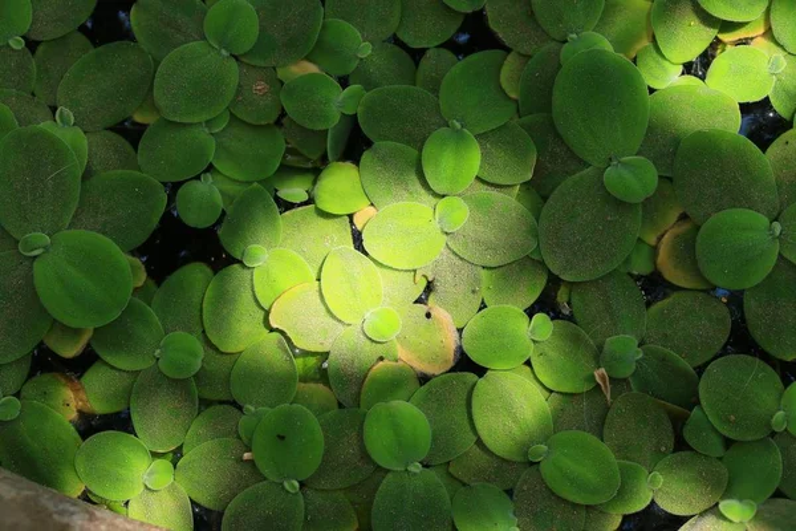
Range to the rosette of leaves seen at column 360, row 324? Answer in a sentence. The z-distance from the camera to the rosette of leaves seen at column 360, row 324 is 28.1 centimetres.
Range to the point at column 455, row 202? Answer in a sentence. The z-distance from the camera to the point at column 455, row 202 is 28.2 centimetres.
Range to the point at column 348, row 110? Answer in a sentence. The z-distance from the camera to the point at column 348, row 110 is 29.1 centimetres.
Range to the point at column 571, row 130? Answer in a sentence. The z-distance from the camera to the point at column 571, row 130 is 28.3 centimetres.
Range to the point at column 545, row 283? Answer in a sentence. The z-distance from the camera to the point at column 545, row 283 is 28.7 centimetres.
How far would I have to move to get from the point at column 545, row 283 to the rosette of leaves seen at column 360, row 324 in a straight line? Answer in a sentence. Measured point to point, the point at column 545, row 283 and the rosette of leaves seen at column 360, row 324 are 4.4 centimetres apart.
